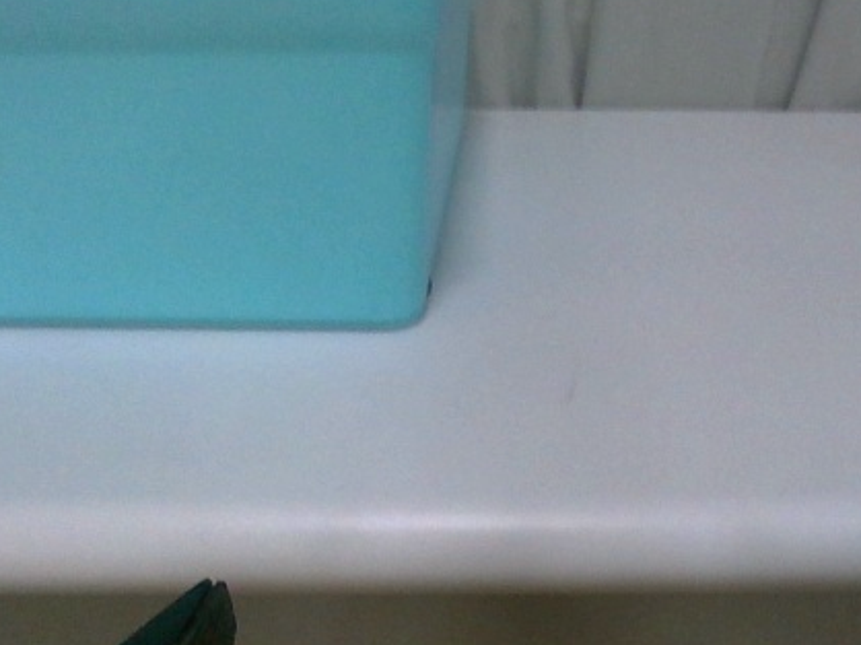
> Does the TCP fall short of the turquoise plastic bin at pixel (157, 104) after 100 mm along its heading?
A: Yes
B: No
A
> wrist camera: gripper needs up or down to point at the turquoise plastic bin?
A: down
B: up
B
